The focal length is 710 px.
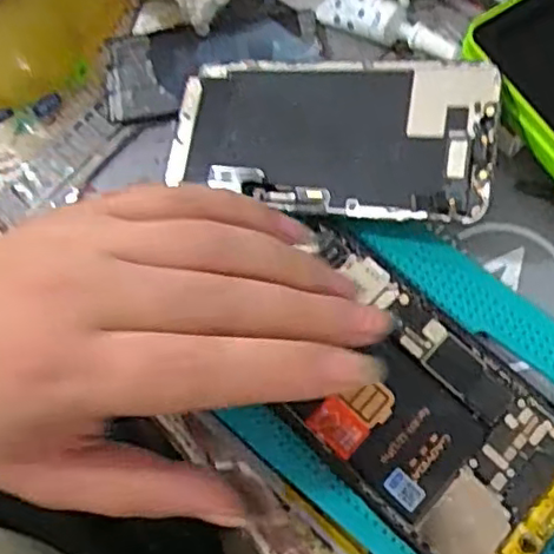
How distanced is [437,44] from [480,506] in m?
0.197

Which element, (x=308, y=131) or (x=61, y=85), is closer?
(x=308, y=131)

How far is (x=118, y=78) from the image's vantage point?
334 mm

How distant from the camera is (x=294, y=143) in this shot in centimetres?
30.3

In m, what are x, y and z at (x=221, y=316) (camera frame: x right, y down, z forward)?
(-0.016, 0.011, 0.219)

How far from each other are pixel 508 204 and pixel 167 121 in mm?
159

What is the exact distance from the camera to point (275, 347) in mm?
215

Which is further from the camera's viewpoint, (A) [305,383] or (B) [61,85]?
(B) [61,85]

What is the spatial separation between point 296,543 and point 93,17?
258 mm

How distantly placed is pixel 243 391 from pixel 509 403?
0.109 m

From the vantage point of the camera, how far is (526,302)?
279 mm

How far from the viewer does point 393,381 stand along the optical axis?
10.72 inches

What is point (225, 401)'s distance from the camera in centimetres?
21.2

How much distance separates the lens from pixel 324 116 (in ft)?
0.988

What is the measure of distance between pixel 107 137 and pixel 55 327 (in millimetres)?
148

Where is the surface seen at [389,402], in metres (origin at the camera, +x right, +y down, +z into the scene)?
(0.043, 0.047, 0.268)

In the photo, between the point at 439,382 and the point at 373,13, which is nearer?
the point at 439,382

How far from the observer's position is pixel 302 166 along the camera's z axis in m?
0.297

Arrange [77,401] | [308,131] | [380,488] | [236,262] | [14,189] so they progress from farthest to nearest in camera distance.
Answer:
[14,189] > [308,131] > [380,488] > [236,262] > [77,401]

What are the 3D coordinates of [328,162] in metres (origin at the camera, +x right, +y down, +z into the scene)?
(0.021, -0.048, 0.293)

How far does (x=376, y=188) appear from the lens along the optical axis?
281mm

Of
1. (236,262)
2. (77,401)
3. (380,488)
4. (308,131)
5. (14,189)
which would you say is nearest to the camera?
(77,401)

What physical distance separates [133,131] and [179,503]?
16.9cm
